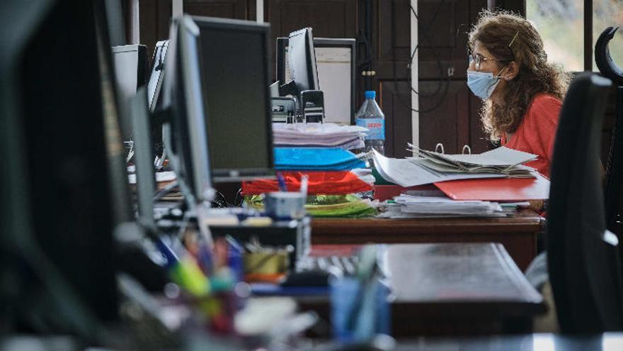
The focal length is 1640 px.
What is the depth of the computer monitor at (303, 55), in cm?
575.7
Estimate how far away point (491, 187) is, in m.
4.005
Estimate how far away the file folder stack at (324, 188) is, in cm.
408.0
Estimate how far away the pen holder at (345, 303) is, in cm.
141.3
